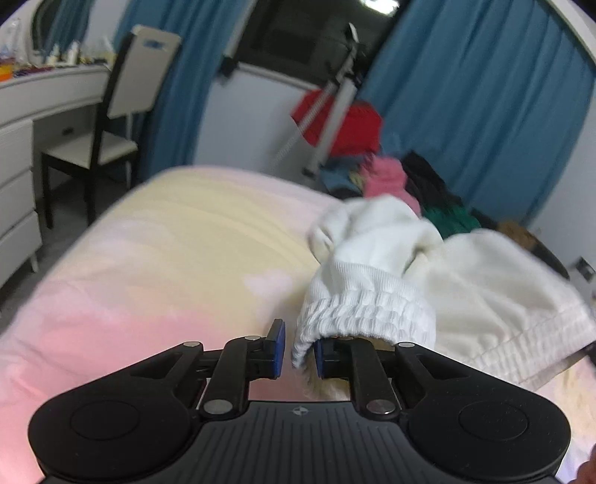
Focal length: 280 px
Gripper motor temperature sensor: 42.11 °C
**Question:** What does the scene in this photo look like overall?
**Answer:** A black gripper is in a bedroom, over a bed with pastel tie-dye style bedding, with a white knitted-cuff garment at its jaws. Behind the bed are a pile of colourful clothes, blue curtains and a window. A chair stands at a white desk on the left.

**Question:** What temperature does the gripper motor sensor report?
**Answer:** The gripper motor sensor reports 42.11 °C.

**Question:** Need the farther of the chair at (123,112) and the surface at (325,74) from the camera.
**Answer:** surface at (325,74)

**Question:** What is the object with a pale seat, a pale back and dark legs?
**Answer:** A chair

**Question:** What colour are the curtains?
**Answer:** Blue

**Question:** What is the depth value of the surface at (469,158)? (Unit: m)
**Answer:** 1.50

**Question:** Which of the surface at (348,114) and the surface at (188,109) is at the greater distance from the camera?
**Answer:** surface at (188,109)

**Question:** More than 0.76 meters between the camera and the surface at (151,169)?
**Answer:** yep

